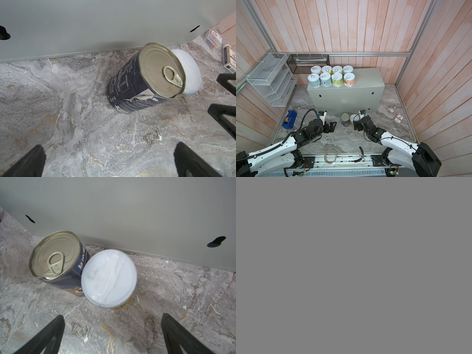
Operator: By how much, and which way, is the dark navy can located at [136, 84] off to the side of the gripper? Give it in cm. No need to be exact. Use signs: + is left.
Robot: -4
Operator: Advance the TCP 4 centimetres along its approach direction: would it remain short of the dark navy can located at [136, 84]? True or false?
Robot: True.
